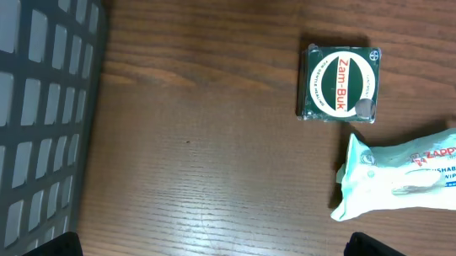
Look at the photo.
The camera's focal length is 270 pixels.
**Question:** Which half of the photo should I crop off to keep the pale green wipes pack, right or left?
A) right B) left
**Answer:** B

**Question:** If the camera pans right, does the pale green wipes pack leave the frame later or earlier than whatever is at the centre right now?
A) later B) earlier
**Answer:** A

